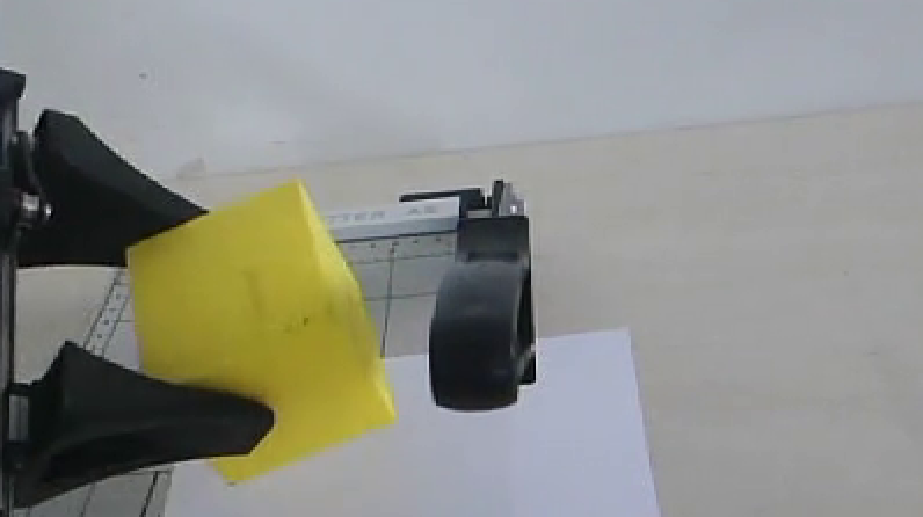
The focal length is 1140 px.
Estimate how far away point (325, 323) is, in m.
0.30
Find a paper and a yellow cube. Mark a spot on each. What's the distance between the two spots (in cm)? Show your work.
Paper: pixel (555, 467), depth ≈ 38.0 cm
Yellow cube: pixel (246, 297), depth ≈ 30.8 cm
Offset across the image ≈ 10.8 cm
Depth offset = 38.0 − 30.8 = 7.2 cm
Total distance = √(offset across the image² + depth offset²) = √(10.8² + 7.2²) = 13.0 cm
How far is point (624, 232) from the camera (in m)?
0.56
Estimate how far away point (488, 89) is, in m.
0.64
